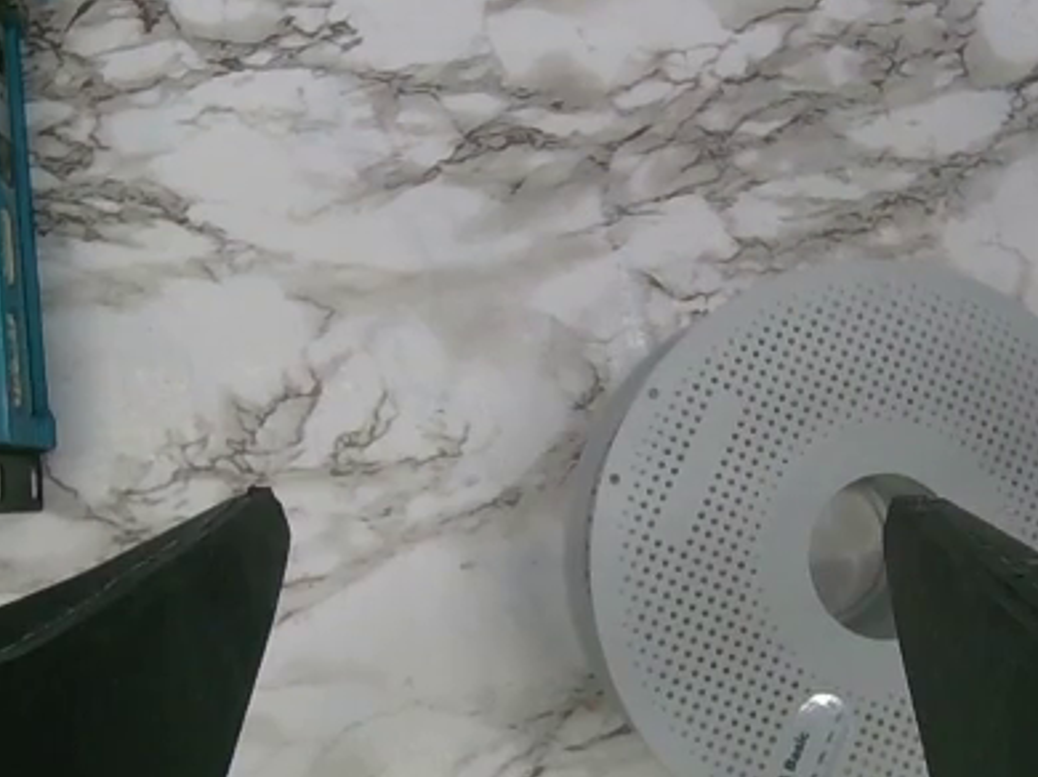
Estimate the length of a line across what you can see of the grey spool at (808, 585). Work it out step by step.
Actual size ≈ 19.5 cm
Opposite edges: (667, 765), (1023, 311)
Size in the image = sqrt((1023 - 667)^2 + (765 - 311)^2) = 577 px
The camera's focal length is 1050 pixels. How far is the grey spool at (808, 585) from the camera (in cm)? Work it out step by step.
Distance = focal length * actual size / size in the image = 1050 * 19.5 / 577 = 35.5 cm
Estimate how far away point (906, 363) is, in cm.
35.2
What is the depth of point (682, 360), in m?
0.337
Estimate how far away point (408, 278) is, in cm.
38.9
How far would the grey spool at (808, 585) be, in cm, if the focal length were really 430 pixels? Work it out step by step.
Distance = focal length * actual size / size in the image = 430 * 19.5 / 577 = 14.5 cm
